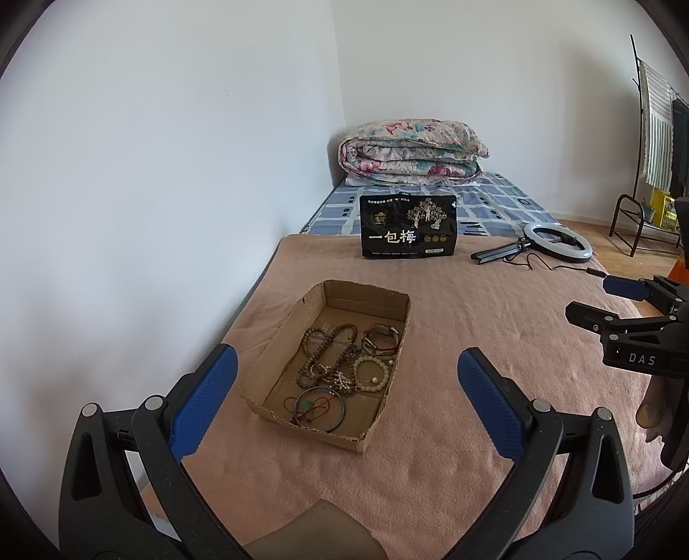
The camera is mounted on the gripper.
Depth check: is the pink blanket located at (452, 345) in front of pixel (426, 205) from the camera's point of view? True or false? True
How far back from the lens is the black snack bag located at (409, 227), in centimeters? Approximately 60.9 centimeters
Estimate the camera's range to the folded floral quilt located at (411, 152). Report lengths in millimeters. Approximately 1149 millimeters
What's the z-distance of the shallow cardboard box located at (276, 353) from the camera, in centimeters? Approximately 37.0 centimeters
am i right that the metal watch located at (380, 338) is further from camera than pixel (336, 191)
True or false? False
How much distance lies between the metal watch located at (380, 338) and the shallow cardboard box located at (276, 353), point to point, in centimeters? Approximately 16.8 centimeters
